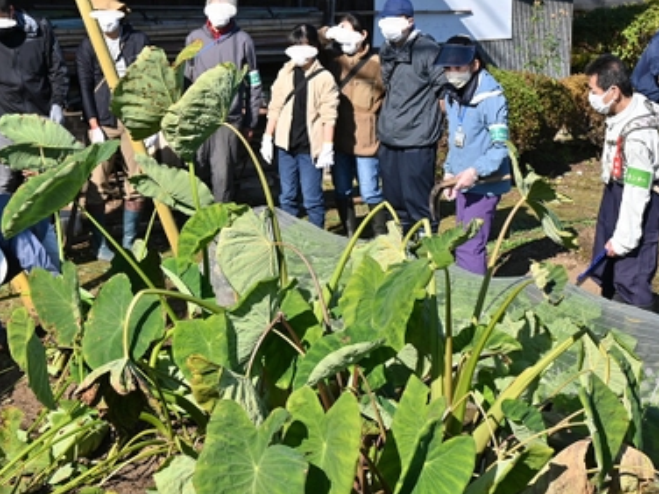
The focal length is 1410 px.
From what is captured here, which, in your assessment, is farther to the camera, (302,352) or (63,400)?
(63,400)

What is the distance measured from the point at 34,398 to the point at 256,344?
2433 millimetres

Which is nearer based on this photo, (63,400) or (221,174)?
(63,400)

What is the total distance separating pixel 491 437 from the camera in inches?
197

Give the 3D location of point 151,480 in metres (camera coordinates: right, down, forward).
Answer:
(-0.75, 0.99, 5.96)

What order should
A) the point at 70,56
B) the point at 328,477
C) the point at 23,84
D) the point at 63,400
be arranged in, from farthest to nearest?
the point at 70,56, the point at 23,84, the point at 63,400, the point at 328,477

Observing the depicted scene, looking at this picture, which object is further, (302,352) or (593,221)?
(593,221)

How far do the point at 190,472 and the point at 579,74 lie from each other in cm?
1369

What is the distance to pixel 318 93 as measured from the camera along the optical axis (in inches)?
395

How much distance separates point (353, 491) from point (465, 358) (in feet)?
2.31

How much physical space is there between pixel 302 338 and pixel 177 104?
102 centimetres

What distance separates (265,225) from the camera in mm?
5424

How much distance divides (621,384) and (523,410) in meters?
0.42

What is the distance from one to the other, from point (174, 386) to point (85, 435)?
57cm

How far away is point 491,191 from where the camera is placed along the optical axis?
8544 millimetres

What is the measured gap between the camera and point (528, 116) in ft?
47.3

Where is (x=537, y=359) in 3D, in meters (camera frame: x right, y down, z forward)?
(0.80, 0.44, 5.50)

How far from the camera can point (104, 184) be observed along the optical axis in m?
10.7

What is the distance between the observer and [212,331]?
4819 mm

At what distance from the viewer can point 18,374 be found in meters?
7.28

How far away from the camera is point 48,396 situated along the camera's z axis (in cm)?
523

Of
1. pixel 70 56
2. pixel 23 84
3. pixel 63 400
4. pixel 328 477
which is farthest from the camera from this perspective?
pixel 70 56

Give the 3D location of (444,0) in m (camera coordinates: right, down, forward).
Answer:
(1.28, -2.74, 15.79)
